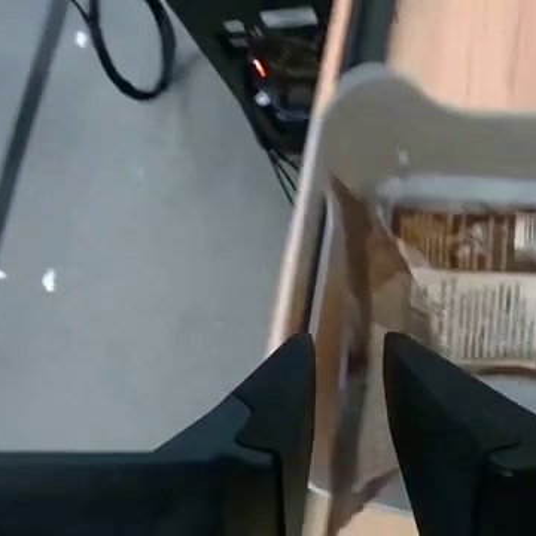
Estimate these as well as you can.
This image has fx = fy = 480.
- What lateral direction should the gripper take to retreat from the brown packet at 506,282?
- left
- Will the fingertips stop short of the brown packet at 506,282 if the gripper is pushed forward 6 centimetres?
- yes
